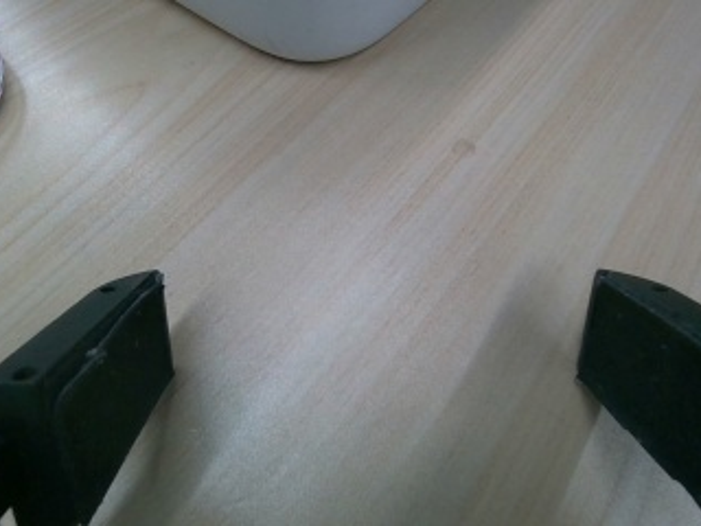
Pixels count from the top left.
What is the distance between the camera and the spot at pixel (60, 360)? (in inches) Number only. 2.3
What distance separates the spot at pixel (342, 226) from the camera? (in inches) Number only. 4.6
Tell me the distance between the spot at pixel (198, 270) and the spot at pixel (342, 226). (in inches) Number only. 1.4
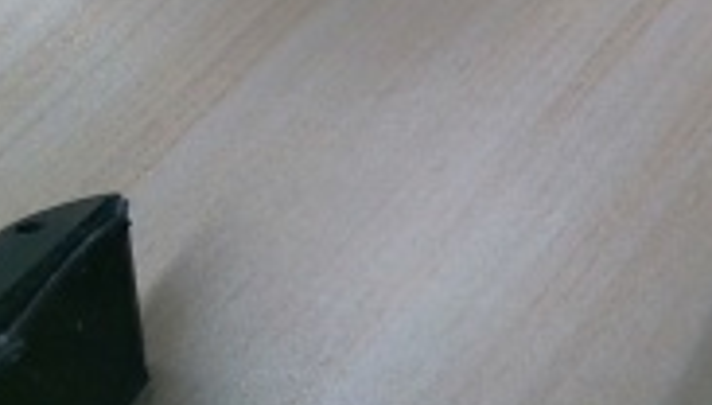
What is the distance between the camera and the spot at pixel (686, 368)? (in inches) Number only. 3.9
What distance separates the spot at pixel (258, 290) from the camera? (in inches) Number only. 4.2
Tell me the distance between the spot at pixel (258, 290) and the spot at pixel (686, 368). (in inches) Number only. 2.1
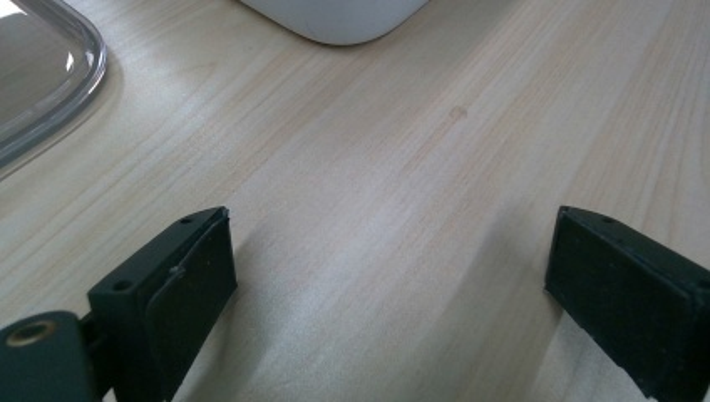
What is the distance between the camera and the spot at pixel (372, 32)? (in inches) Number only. 5.5
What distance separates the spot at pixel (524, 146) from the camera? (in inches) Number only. 4.8
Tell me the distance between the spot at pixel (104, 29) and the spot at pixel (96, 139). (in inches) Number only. 2.3
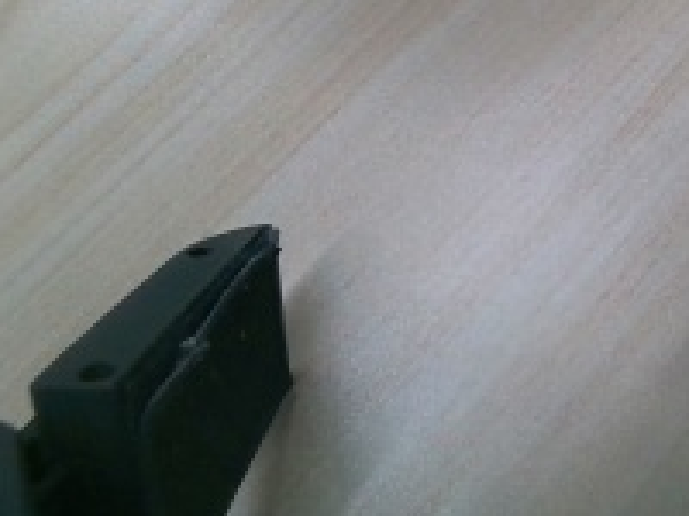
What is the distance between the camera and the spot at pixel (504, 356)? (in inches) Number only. 4.1
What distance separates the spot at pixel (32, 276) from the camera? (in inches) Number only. 4.8
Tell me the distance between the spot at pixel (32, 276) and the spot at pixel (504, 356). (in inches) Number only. 2.8
